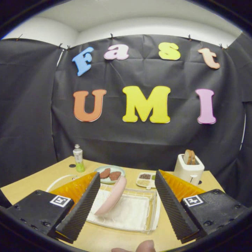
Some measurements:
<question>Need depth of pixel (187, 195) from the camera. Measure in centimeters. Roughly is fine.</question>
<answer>Approximately 7 centimeters.</answer>
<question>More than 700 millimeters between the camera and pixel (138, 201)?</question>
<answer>No.</answer>
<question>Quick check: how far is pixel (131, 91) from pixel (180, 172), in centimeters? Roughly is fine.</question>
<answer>Approximately 69 centimeters.</answer>
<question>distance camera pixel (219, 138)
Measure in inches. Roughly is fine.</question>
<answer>Approximately 26 inches.</answer>
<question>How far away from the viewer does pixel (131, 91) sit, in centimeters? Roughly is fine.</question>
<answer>Approximately 81 centimeters.</answer>
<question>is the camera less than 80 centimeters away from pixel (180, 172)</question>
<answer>Yes.</answer>
